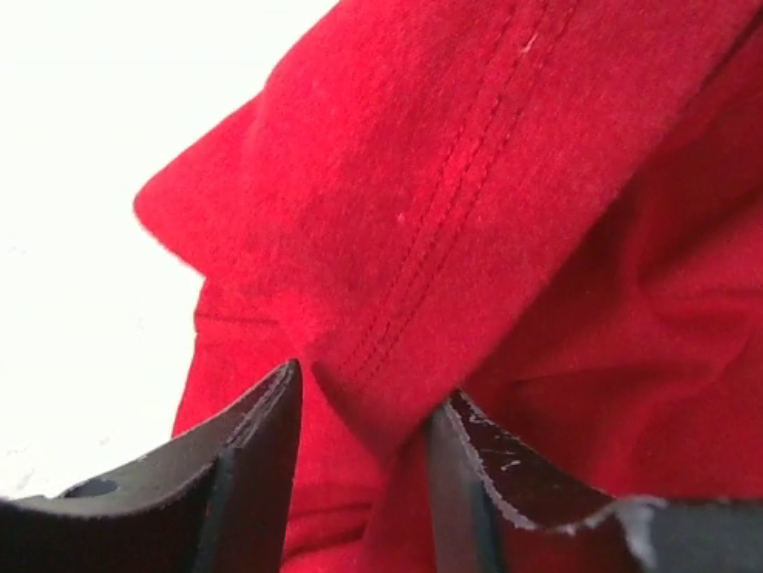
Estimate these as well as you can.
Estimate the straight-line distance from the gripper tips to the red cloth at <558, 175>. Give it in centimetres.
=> 6.6
